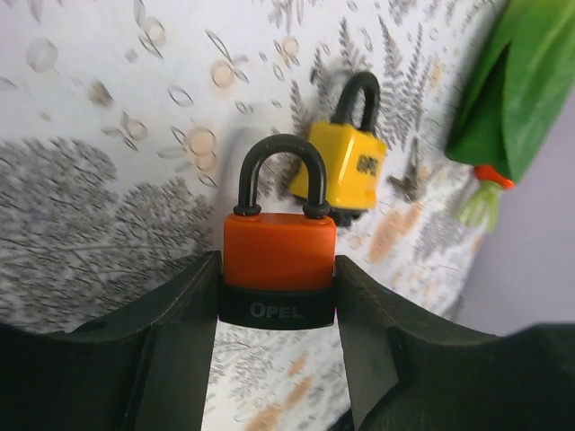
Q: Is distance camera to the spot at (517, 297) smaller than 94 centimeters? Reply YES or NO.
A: YES
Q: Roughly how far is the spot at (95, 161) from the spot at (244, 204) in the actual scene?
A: The direct distance between the spot at (95, 161) and the spot at (244, 204) works out to 5.1 centimeters.
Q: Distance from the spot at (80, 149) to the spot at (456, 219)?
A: The distance of the spot at (456, 219) from the spot at (80, 149) is about 41.1 centimeters.
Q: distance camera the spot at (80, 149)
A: The distance from the camera to the spot at (80, 149) is 9.8 centimeters.
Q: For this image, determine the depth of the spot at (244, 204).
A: The camera sees the spot at (244, 204) at a depth of 13.0 centimeters.
